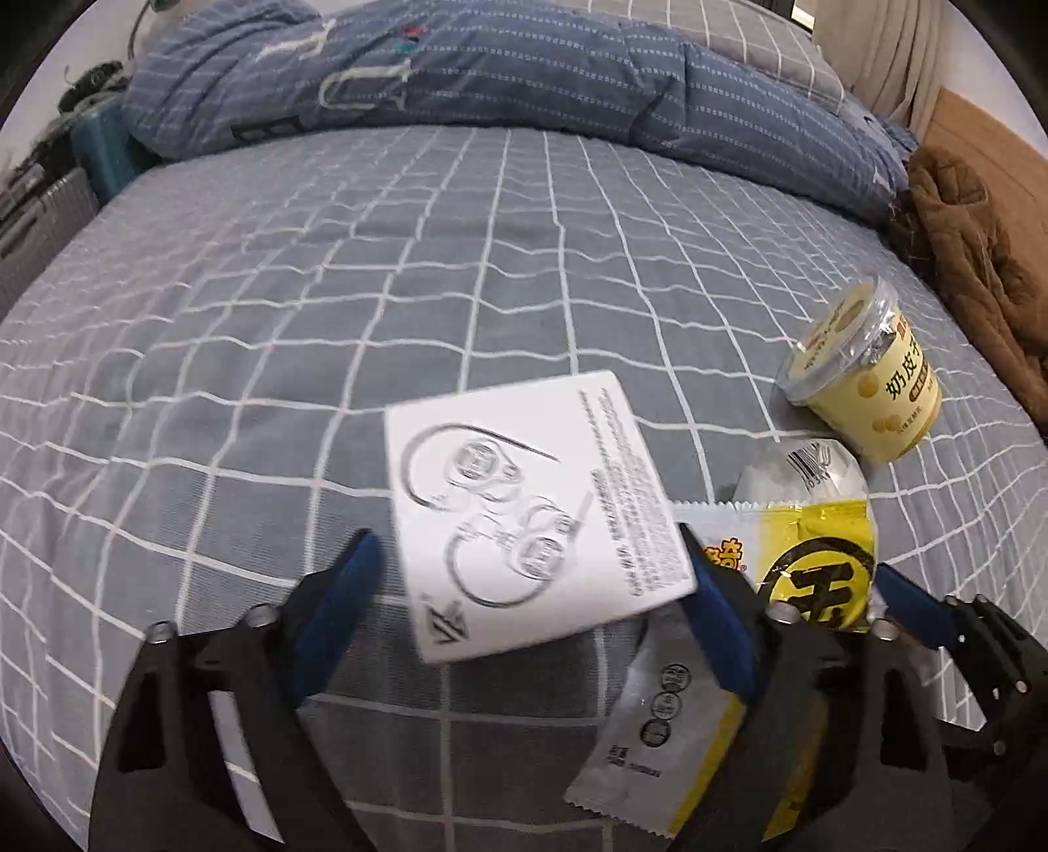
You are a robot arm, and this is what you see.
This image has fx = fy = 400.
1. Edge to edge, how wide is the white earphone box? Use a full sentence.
Measured across, the white earphone box comes to 6.8cm.
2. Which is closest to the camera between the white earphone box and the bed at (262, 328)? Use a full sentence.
Of the two, the white earphone box and the bed, the one nearest the camera is the white earphone box.
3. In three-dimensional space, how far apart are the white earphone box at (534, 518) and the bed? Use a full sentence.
Measured point to point, the white earphone box and the bed are 17.7cm apart.
